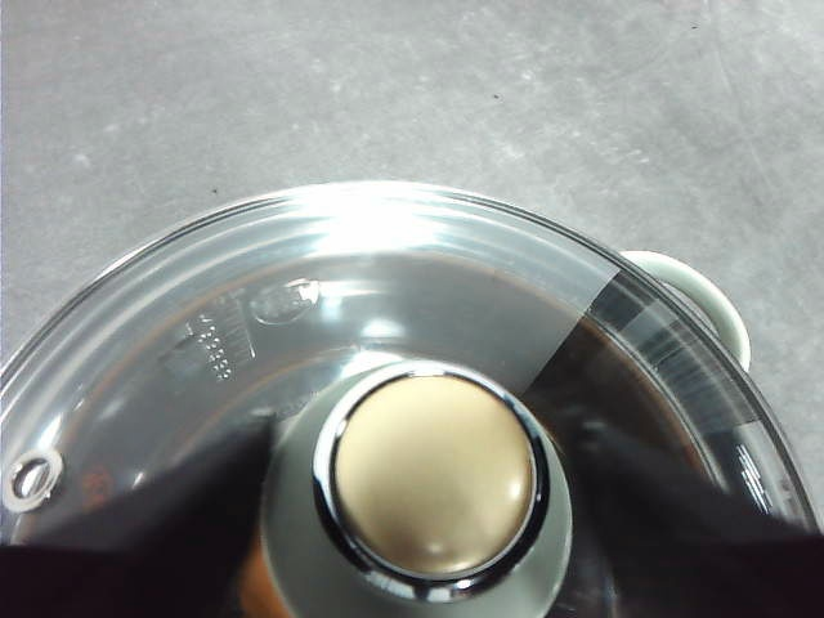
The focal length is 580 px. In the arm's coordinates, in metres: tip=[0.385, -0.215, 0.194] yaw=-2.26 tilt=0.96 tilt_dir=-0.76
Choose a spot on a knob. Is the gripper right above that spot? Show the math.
Knob: pixel (431, 477)
Going straight down, the gripper lands at: (421, 428)
Offset right in the image: about 0.001 m
Offset up in the image: about -0.016 m
Image right, in the arm's axes = (cos(yaw), sin(yaw)) = (cos(-2.26), sin(-2.26)) = (-0.636, -0.772)
Image up, in the arm's axes = (-sin(yaw), cos(yaw)) = (0.772, -0.636)
Move = offset right * image right + offset up * image up = 0.001 * (-0.636, -0.772) + (-0.016) * (0.772, -0.636) = (-0.013, 0.009) m
Goal = tip + move = (0.385, -0.215) + (-0.013, 0.009) = (0.372, -0.206) m
Length of the move = sqrt((-0.013)^2 + 0.009^2) = 0.016 m
Lined up (within 0.02 m)? 0.016 < 0.02, so yes
